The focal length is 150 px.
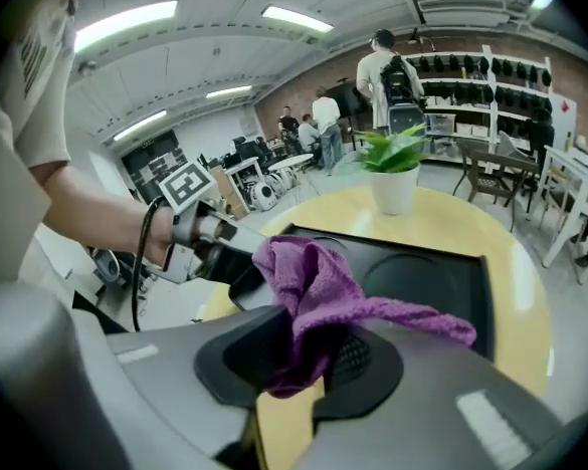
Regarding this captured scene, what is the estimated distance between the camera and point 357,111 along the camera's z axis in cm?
251.1

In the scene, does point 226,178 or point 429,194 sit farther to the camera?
point 226,178

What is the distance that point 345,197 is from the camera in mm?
401

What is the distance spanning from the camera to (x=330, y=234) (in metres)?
0.19

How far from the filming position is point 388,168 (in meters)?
0.22

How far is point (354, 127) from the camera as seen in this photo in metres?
2.82

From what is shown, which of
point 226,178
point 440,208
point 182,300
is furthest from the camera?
point 226,178

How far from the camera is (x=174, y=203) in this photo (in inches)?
6.09

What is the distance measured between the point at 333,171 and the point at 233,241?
3.20 m

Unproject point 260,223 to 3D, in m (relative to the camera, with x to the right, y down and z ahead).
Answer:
(-0.465, -0.162, 2.100)

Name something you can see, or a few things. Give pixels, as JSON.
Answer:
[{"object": "box", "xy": [419, 269]}, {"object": "cloth", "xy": [321, 280]}]

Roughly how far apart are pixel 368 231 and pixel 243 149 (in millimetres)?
3716

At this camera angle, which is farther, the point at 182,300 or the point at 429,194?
the point at 182,300

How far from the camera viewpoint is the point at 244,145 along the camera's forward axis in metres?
3.13

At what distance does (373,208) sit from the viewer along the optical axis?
1.051 feet

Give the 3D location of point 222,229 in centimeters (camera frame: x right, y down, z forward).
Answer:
(-8.3, -0.6, 16.8)

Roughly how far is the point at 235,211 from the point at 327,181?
5.451ft

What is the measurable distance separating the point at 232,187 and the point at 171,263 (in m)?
2.32
